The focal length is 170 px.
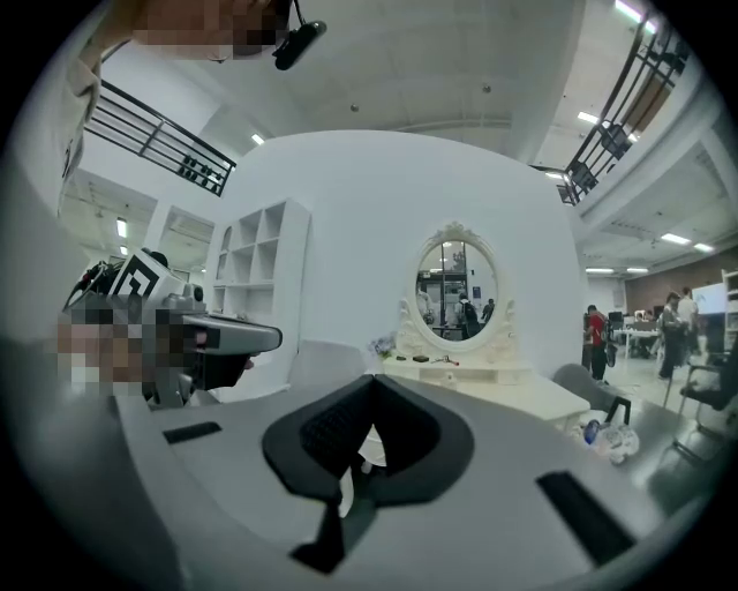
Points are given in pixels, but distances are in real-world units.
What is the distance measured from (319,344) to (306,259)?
2.135 feet

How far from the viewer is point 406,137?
3.733ft

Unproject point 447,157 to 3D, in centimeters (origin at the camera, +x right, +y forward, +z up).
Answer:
(53.5, 99.0, 94.6)

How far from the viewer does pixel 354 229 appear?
1.164 metres

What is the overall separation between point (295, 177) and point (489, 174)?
170.9 centimetres

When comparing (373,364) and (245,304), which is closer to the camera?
(373,364)

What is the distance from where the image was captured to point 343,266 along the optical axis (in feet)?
3.807

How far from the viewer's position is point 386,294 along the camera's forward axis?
1021 millimetres

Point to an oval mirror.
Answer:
(458,283)

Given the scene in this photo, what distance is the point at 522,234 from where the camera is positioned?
77.8 cm

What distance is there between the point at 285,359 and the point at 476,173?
179.0 cm

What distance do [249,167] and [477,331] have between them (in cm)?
340.0

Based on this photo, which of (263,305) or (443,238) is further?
(263,305)

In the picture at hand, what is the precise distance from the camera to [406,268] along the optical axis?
39.21 inches

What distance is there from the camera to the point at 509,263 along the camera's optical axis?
791 millimetres

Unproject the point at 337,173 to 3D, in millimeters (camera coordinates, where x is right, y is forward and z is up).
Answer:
(-294, 1309, 1011)

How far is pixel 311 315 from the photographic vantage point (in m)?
1.206

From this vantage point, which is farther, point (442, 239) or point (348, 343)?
point (348, 343)
